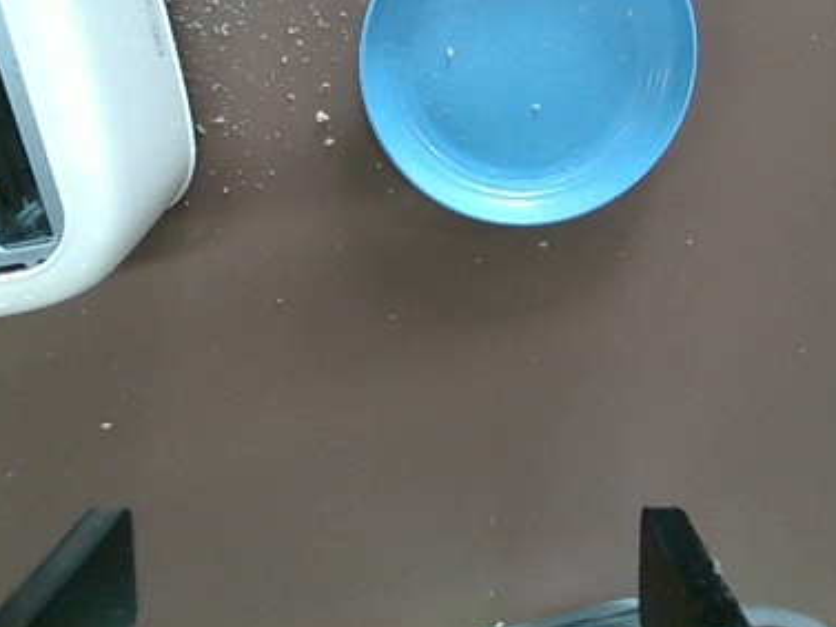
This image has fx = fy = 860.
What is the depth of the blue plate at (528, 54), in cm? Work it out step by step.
Actual size ≈ 19.5 cm
Edge pixels: (360, 55), (695, 55)
Size in the image = 695 - 360 = 335 px
Depth = focal length * actual size / size in the image = 860 * 19.5 / 335 = 50.1 cm
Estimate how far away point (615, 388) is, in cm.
59.9
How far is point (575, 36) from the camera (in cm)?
51.3
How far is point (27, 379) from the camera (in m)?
0.565
